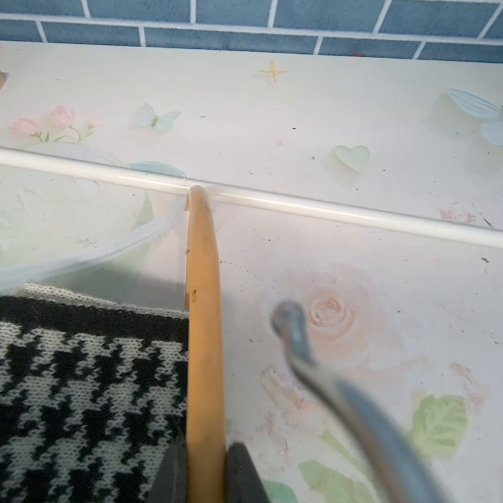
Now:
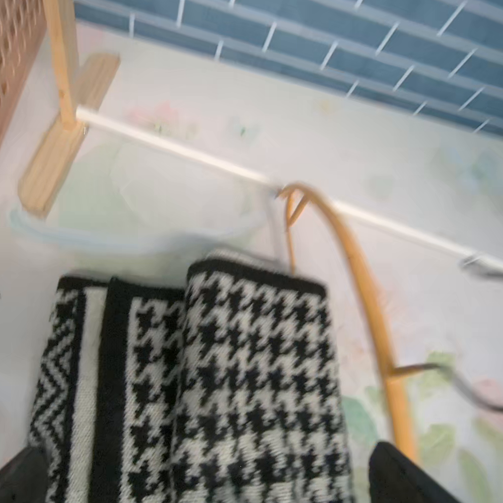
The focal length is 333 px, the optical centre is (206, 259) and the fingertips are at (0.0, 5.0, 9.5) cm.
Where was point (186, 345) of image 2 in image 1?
out of view
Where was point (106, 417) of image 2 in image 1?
out of view
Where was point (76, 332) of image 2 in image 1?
out of view
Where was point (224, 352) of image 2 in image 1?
out of view
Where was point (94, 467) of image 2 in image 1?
out of view
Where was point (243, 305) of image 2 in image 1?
[39, 365]
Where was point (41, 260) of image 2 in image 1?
out of view
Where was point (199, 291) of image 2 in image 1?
out of view
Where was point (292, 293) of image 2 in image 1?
[138, 337]
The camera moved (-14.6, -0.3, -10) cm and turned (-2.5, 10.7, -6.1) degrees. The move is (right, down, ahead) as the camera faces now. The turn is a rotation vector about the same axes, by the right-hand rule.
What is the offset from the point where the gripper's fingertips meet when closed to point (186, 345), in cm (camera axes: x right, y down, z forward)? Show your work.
Match in image 1: out of view, so can't triangulate
Depth by eye ≈ 24.4 cm
Right of the camera ≈ -1.4 cm
Down from the camera ≈ 5.8 cm
From the fingertips = (right, down, depth) - fingertips = (-1.4, 5.8, 24.4) - (0.0, 5.0, 9.5) = (-1.4, 0.8, 14.9) cm
If I closed now, would that point be between the fingertips? no
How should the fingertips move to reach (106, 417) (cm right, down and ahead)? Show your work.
Match in image 1: out of view, so can't triangulate
Depth by eye ≈ 23.2 cm
Right of the camera ≈ -6.9 cm
Down from the camera ≈ 10.2 cm
From the fingertips = (right, down, depth) - fingertips = (-6.9, 10.2, 23.2) - (0.0, 5.0, 9.5) = (-6.9, 5.2, 13.7) cm
If I closed now, would that point be between the fingertips? no
